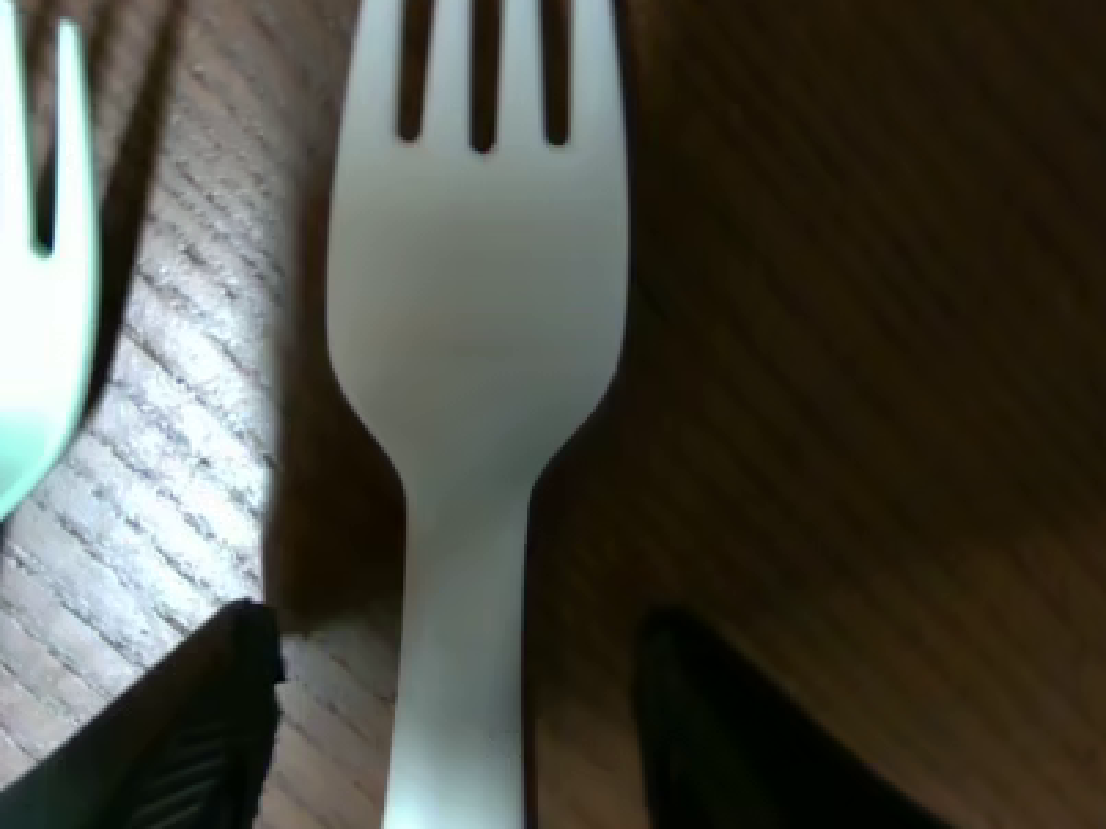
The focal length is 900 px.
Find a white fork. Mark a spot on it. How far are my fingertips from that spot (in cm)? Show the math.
Where the fingertips would meet: at (437, 651), depth ≈ 9.5 cm
White fork: at (478, 237), depth ≈ 7.8 cm
Forward = object depth − fingertip depth = 7.8 − 9.5 = -1.7 cm
Right of the fingertips ≈ 0.4 cm
Down from the fingertips ≈ -4.2 cm
Straight-line distance = √(forward² + right² + down²) = √((-1.7)² + 0.4² + (-4.2)²) = 4.5 cm
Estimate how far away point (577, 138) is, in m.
0.078
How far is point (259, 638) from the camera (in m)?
0.097
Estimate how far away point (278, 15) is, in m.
0.080
